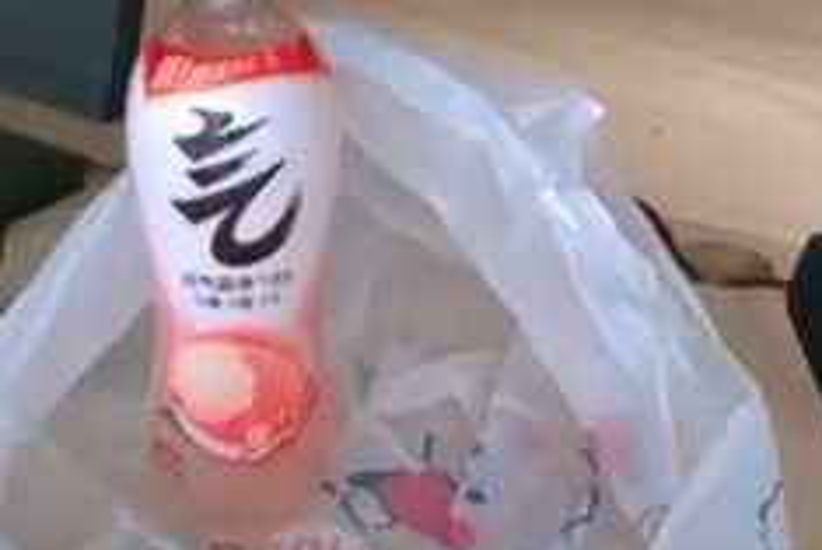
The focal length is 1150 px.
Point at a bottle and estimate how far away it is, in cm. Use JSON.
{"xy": [229, 117], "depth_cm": 31.8}
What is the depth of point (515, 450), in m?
0.42
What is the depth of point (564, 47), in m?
0.59
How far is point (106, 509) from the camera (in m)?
0.40
